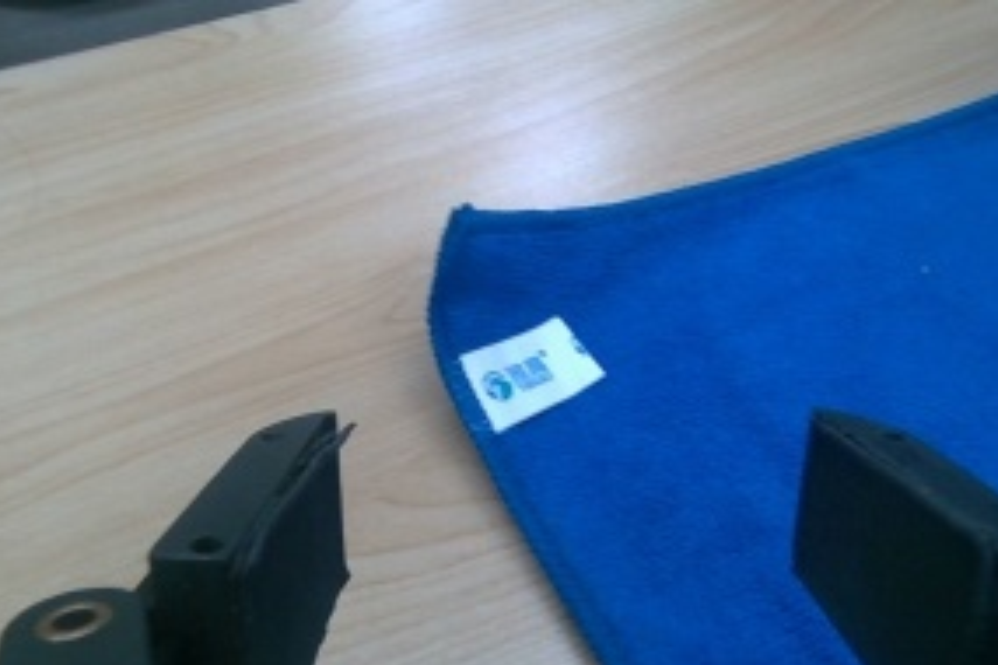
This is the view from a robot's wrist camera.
How far should the jaws open to grab the white tag @ (530, 372)? In centimetres, please.
Answer:
2.0
From where this photo was taken, how far away is the white tag @ (530, 372)? In centimetres, please.
Answer:
18.7
